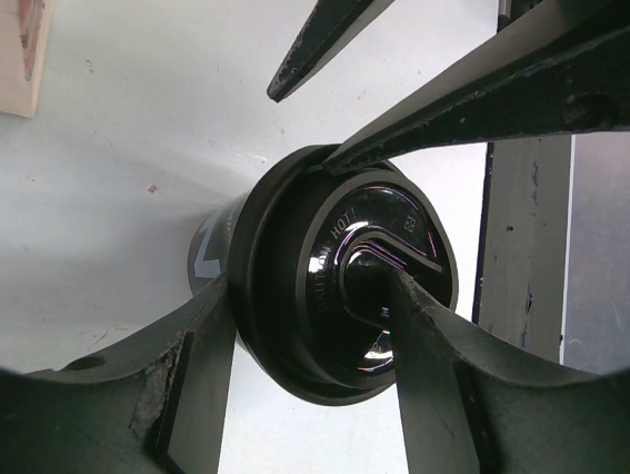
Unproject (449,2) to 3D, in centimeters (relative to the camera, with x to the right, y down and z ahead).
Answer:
(10.5, -18.3, 33.4)

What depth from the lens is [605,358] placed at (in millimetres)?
444

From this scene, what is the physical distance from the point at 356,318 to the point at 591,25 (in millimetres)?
99

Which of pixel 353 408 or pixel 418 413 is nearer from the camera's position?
pixel 418 413

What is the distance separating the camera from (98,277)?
193 mm

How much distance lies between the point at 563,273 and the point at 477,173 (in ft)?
0.477

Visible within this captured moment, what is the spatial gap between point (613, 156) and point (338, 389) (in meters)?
0.484

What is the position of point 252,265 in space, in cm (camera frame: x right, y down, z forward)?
(-1.9, 0.8, 13.0)

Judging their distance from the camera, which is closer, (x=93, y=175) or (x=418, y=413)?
(x=418, y=413)

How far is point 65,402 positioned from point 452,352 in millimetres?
63

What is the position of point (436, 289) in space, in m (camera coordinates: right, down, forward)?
(0.044, 0.019, 0.156)

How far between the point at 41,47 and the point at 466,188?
28.2cm

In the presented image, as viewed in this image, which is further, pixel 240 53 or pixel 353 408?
pixel 353 408

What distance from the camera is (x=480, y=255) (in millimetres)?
341

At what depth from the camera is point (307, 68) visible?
0.373 ft

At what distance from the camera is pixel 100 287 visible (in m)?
0.193

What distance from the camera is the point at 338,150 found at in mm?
134

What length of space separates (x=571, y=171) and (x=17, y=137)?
0.447 m

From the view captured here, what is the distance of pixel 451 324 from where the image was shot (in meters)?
0.097

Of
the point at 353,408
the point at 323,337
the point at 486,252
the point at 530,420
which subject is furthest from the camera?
the point at 486,252

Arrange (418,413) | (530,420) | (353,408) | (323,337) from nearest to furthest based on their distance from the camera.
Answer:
1. (530,420)
2. (418,413)
3. (323,337)
4. (353,408)

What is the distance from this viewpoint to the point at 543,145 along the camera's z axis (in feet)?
1.286

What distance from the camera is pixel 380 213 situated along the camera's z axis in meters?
0.144
